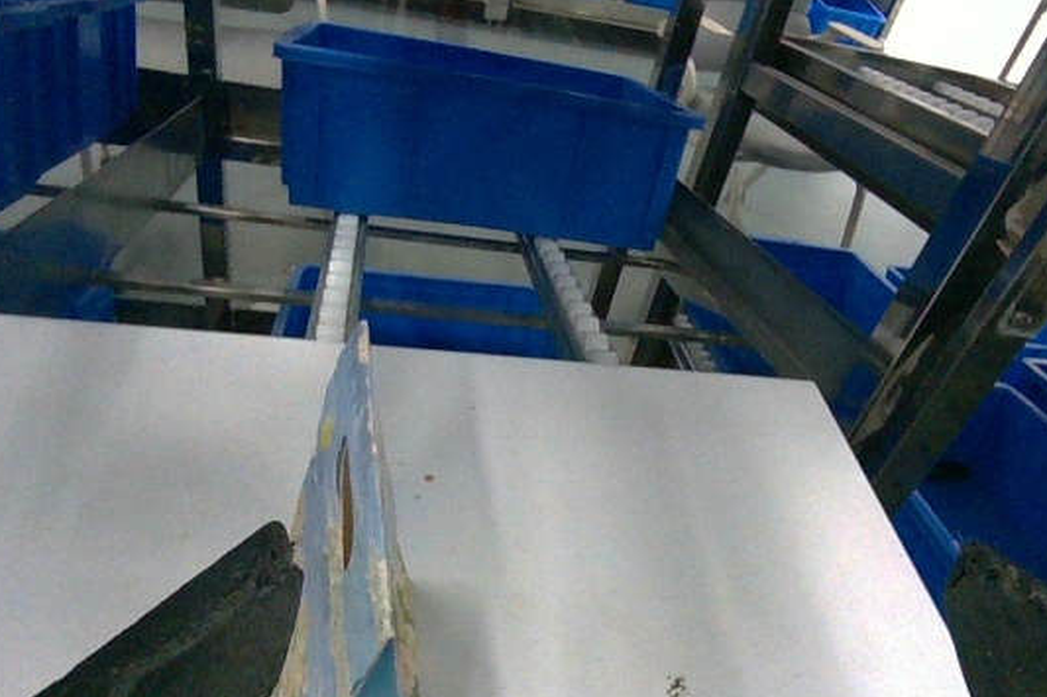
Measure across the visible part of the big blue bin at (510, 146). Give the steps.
Real span: about 44.6 cm
Edge pixels: (283, 110), (675, 173)
Span in pixels = sqrt((675 - 283)^2 + (173 - 110)^2) = 397 px
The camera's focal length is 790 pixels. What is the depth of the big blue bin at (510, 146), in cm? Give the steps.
Distance = focal length * real span / span in pixels = 790 * 44.6 / 397 = 88.8 cm
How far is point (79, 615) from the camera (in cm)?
33.6
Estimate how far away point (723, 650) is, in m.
0.387
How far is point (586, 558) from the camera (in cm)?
41.4
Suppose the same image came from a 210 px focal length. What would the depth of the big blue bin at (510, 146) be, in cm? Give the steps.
Distance = focal length * real span / span in pixels = 210 * 44.6 / 397 = 23.6 cm
